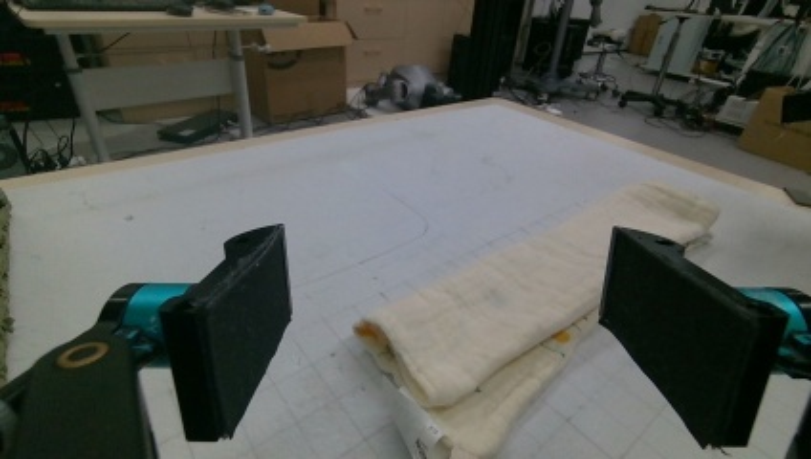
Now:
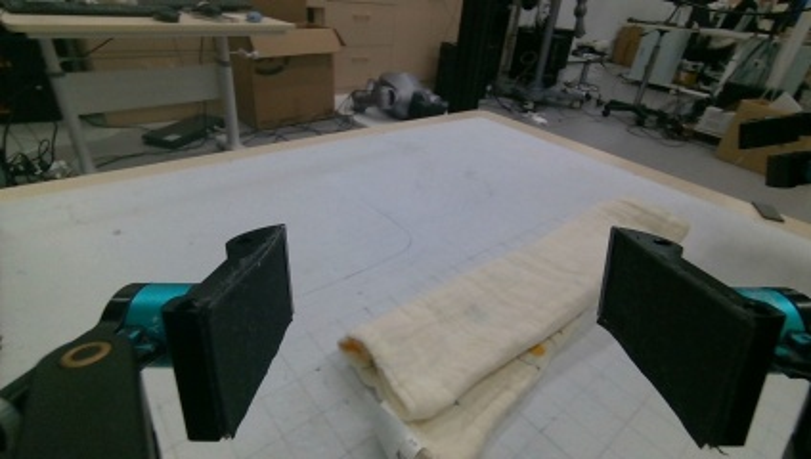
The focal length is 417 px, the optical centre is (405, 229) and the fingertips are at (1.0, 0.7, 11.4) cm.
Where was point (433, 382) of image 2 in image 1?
[453, 368]
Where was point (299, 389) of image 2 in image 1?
[313, 374]
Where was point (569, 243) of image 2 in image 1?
[592, 228]
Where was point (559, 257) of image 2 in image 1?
[582, 241]
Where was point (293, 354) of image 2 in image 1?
[307, 339]
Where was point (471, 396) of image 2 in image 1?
[493, 383]
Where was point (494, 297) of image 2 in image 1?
[515, 282]
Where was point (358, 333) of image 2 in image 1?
[374, 318]
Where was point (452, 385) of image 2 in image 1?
[473, 371]
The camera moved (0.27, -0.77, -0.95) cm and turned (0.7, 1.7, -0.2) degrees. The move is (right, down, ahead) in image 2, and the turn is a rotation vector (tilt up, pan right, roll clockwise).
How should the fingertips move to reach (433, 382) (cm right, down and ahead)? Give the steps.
In image 1: (453, 368)
Lens distortion: small
Without the rotation = (453, 368) rotated by (-0.7, -1.7, 0.2) degrees = (440, 373)
Disparity in y = 373 - 382 = -9 px, too small to triangulate
Depth ≈ 19.6 cm
Right of the camera = (x - centre x) × depth / focal length = (433 - 405) × 19.6 / 417 = 1.3 cm
Down from the camera = (y - centre y) × depth / focal length = (382 - 229) × 19.6 / 417 = 7.2 cm
Offset = (right, down, depth) - fingertips = (1.3, 7.2, 19.6) - (1.0, 0.7, 11.4) = (0.3, 6.5, 8.2) cm
Is that point where the fingertips would close? no
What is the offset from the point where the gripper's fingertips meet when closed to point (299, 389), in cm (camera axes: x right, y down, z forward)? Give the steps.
In image 1: (313, 374)
Lens distortion: small
Without the rotation = (313, 374) rotated by (-0.7, -1.7, 0.2) degrees = (299, 380)
Disparity in y = 380 - 389 = -9 px, too small to triangulate
Depth ≈ 21.0 cm
Right of the camera = (x - centre x) × depth / focal length = (299 - 405) × 21.0 / 417 = -5.3 cm
Down from the camera = (y - centre y) × depth / focal length = (389 - 229) × 21.0 / 417 = 8.1 cm
Offset = (right, down, depth) - fingertips = (-5.3, 8.1, 21.0) - (1.0, 0.7, 11.4) = (-6.3, 7.4, 9.6) cm
Is that point where the fingertips would close? no
